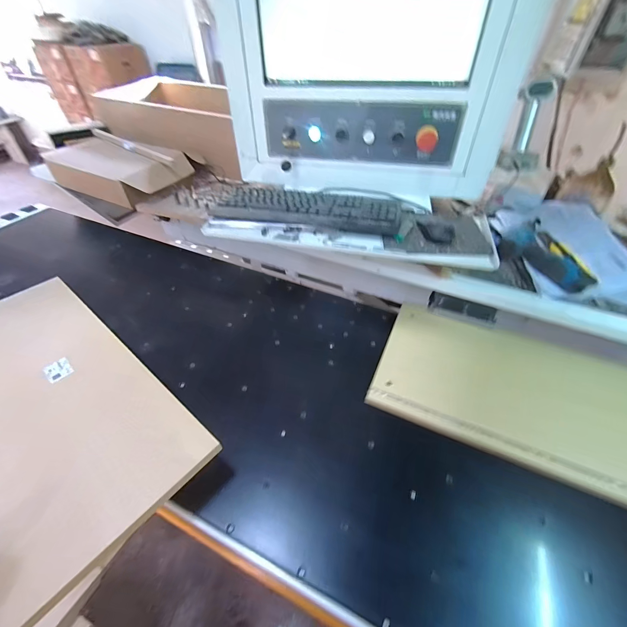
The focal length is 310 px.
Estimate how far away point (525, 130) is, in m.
0.66
